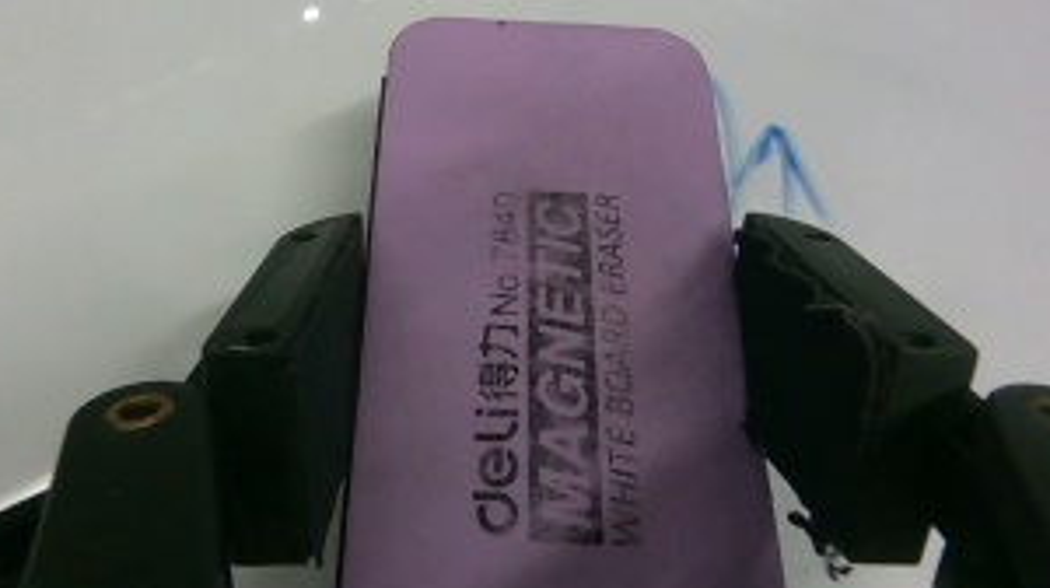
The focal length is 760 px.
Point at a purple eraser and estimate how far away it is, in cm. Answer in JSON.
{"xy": [565, 540], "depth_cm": 7.7}
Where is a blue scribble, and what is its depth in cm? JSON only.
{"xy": [775, 141], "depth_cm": 14.9}
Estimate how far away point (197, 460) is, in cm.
6.1
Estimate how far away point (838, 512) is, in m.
0.07
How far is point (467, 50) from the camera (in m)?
0.10
